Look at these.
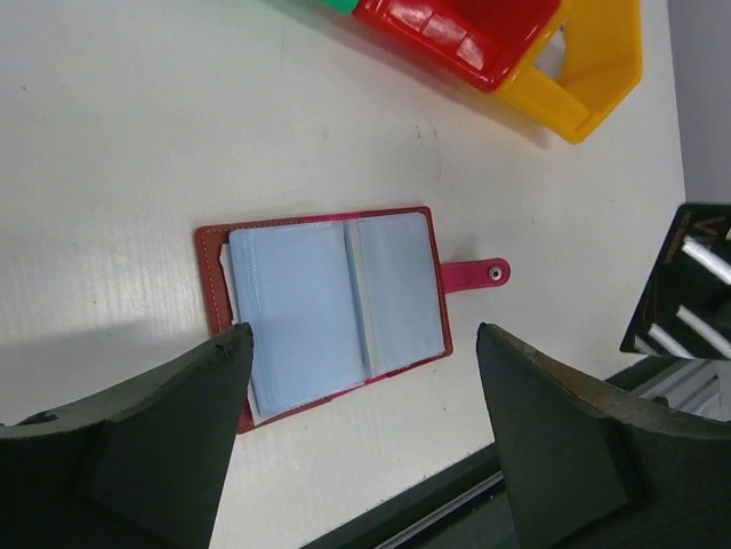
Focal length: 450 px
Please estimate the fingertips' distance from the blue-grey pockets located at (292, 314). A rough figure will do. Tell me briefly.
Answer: approx 10 cm
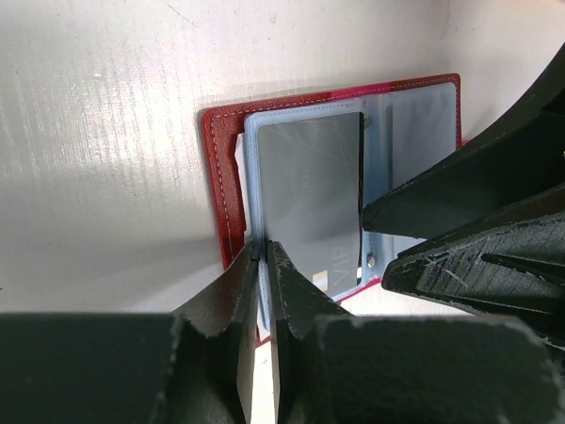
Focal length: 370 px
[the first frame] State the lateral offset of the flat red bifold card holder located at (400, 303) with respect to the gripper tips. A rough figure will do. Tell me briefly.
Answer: Should be 2 cm right.
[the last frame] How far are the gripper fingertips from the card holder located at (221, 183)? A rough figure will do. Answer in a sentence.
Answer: It's 3 cm.
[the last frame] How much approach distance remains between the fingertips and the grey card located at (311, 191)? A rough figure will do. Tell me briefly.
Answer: Around 2 cm to go.
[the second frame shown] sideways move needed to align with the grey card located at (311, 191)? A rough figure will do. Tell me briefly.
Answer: Looks like 2 cm right.
